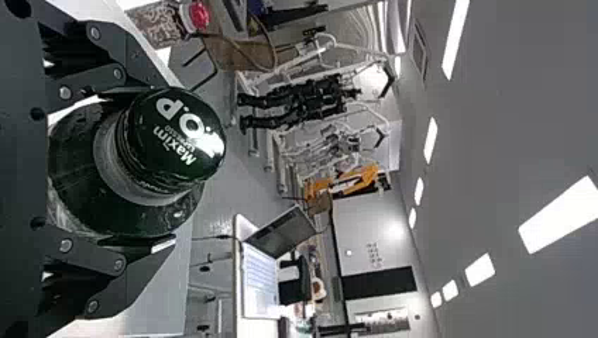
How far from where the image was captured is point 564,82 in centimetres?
229.9

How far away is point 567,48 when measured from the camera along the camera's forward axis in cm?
222.8

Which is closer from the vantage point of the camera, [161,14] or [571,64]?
[161,14]

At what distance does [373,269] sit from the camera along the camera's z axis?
24.456ft

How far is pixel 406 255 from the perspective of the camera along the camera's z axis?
24.862 feet

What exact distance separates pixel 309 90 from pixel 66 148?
3.346 m

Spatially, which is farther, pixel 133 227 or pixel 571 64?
pixel 571 64

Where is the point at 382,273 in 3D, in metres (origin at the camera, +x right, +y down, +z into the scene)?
(1.941, 2.594, 7.438)

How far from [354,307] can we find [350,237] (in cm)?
164.5

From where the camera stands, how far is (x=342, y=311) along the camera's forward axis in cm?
721.2

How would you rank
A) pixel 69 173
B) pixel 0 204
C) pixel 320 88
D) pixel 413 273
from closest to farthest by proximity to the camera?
pixel 0 204 < pixel 69 173 < pixel 320 88 < pixel 413 273

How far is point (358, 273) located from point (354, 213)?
1.526 meters

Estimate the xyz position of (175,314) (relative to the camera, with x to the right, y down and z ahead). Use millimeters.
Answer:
(-241, 279, 575)

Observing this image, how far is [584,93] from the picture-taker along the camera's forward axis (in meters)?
2.135

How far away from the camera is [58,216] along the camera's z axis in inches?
4.66

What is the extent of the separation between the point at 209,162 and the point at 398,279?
8.025 metres

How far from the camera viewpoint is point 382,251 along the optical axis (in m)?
7.645
